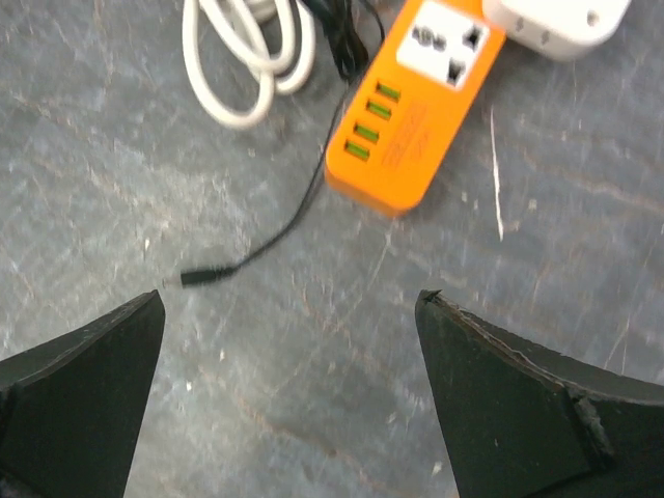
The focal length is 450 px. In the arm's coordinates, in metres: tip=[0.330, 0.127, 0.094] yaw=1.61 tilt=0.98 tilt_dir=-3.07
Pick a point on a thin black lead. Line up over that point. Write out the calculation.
Thin black lead: at (203, 276)
Going straight down, the gripper lands at: (299, 296)
Gap right in the image ≈ -0.051 m
Gap up in the image ≈ 0.011 m
Image right, in the arm's axes = (cos(yaw), sin(yaw)) = (cos(1.61), sin(1.61)) = (-0.039, 0.999)
Image up, in the arm's axes = (-sin(yaw), cos(yaw)) = (-0.999, -0.039)
Move = gap right * image right + gap up * image up = -0.051 * (-0.039, 0.999) + 0.011 * (-0.999, -0.039) = (-0.009, -0.051) m
Target = tip + move = (0.330, 0.127) + (-0.009, -0.051) = (0.321, 0.076) m
Distance to move = sqrt((-0.009)^2 + (-0.051)^2) = 0.052 m
Lined up before the move (within 0.02 m)? 0.052 >= 0.02, so no
